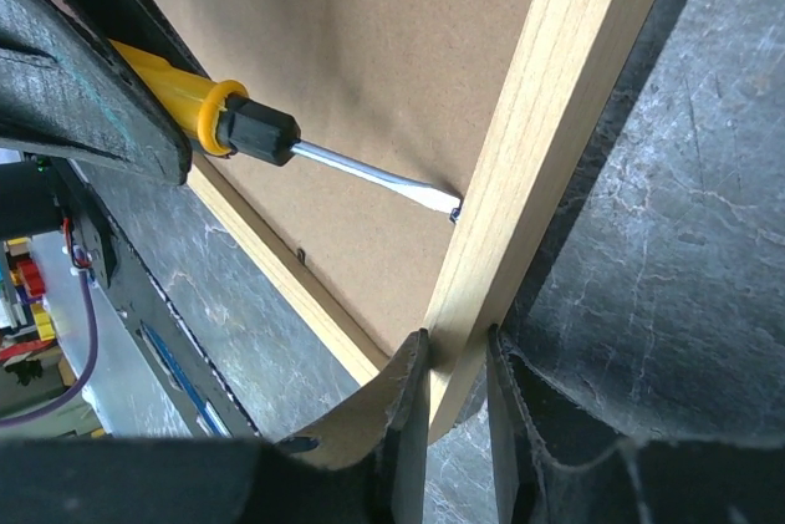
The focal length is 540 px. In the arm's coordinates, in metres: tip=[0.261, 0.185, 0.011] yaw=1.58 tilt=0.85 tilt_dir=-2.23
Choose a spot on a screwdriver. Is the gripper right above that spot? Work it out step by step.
Screwdriver: at (236, 126)
Where the gripper would land: (460, 341)
Error right in the picture ~ -0.047 m
Error up in the picture ~ 0.056 m
Picture right, in the arm's axes = (cos(yaw), sin(yaw)) = (cos(1.58), sin(1.58)) = (-0.009, 1.000)
Picture up, in the arm's axes = (-sin(yaw), cos(yaw)) = (-1.000, -0.009)
Move = error right * picture right + error up * picture up = -0.047 * (-0.009, 1.000) + 0.056 * (-1.000, -0.009) = (-0.056, -0.048) m
Target = tip + move = (0.261, 0.185) + (-0.056, -0.048) = (0.205, 0.137) m
Length of the move = sqrt((-0.056)**2 + (-0.048)**2) = 0.074 m
Lined up (within 0.02 m)? 0.074 >= 0.02, so no
